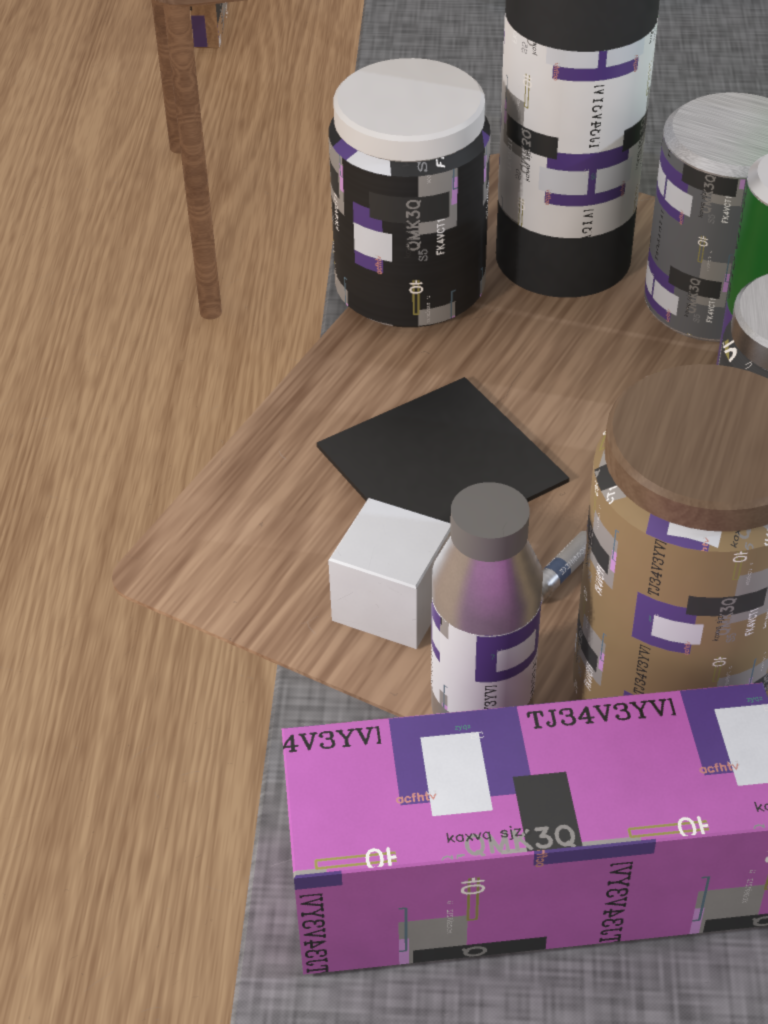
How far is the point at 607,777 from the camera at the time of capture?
61.5 centimetres

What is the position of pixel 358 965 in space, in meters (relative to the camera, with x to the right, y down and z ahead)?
(-0.010, 0.171, 0.635)

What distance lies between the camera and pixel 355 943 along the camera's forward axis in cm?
62.3

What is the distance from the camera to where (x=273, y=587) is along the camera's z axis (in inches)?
30.48

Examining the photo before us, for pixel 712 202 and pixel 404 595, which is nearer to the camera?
pixel 404 595

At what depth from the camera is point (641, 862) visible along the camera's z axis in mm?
605

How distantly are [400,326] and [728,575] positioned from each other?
33.2 centimetres

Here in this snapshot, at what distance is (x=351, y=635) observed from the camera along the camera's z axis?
75.3cm

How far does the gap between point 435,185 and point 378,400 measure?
11.2 centimetres

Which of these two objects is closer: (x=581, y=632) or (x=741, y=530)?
(x=741, y=530)

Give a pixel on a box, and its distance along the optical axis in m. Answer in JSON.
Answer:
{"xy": [529, 826], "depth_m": 0.601}

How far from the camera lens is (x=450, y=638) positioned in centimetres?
67.0

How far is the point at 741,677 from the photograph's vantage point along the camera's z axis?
66.4cm

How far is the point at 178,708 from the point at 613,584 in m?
1.10

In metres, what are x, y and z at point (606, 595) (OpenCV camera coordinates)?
(0.087, 0.032, 0.655)

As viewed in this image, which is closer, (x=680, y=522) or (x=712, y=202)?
(x=680, y=522)

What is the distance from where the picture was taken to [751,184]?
0.77 meters

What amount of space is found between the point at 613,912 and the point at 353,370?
1.156 ft
